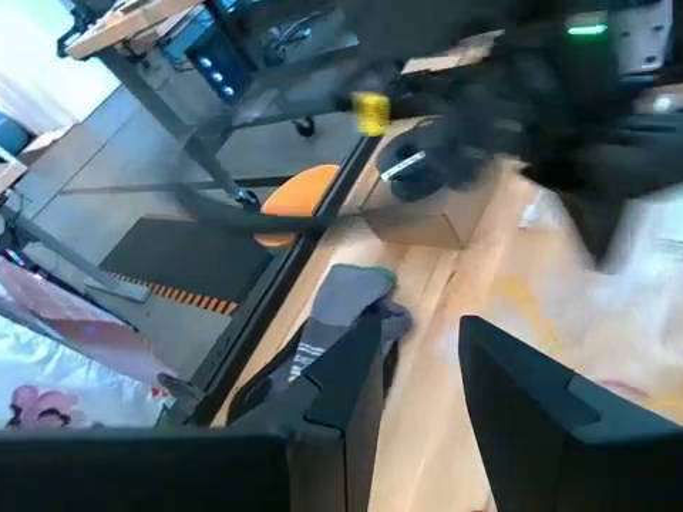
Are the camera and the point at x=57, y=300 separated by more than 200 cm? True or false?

false

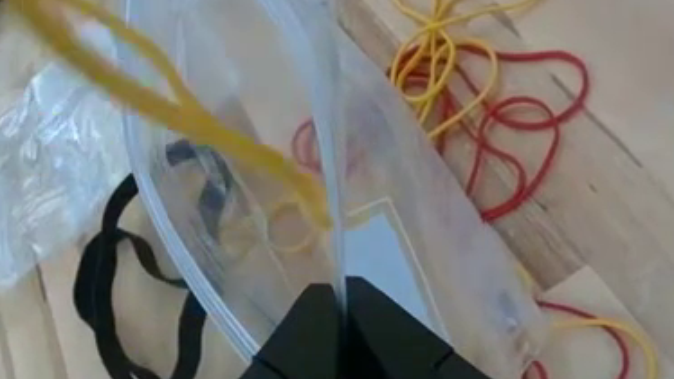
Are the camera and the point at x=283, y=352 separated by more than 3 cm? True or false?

true

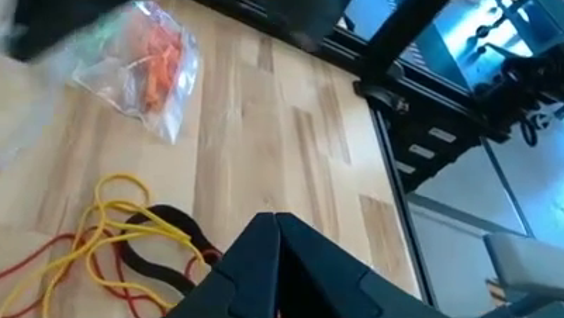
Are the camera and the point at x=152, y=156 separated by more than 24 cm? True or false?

true

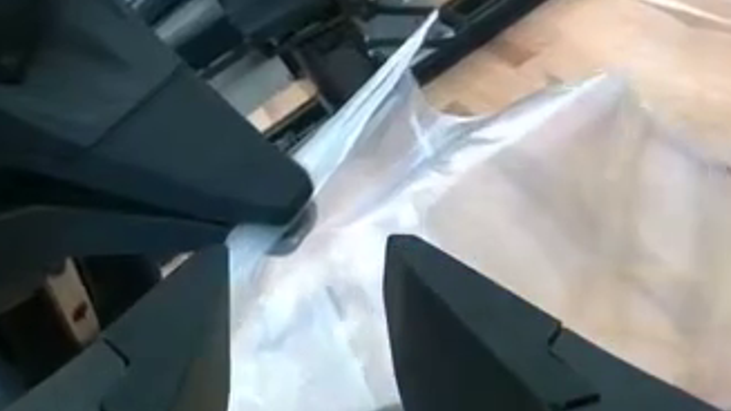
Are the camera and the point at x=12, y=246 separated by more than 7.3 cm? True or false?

true

